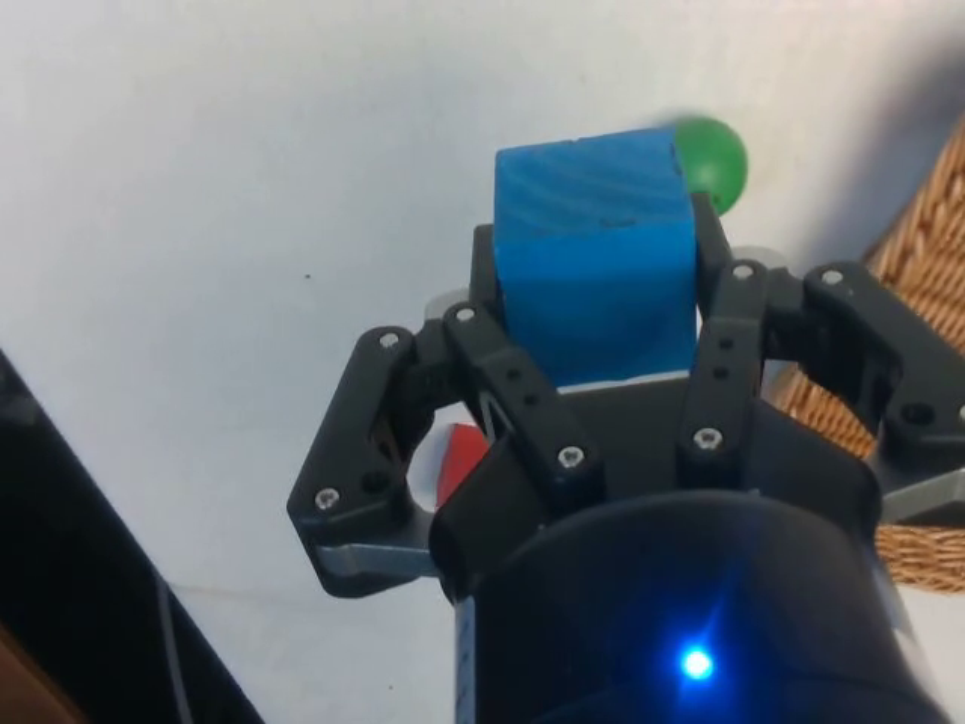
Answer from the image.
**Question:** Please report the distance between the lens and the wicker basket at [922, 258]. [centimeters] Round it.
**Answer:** ~37 centimeters

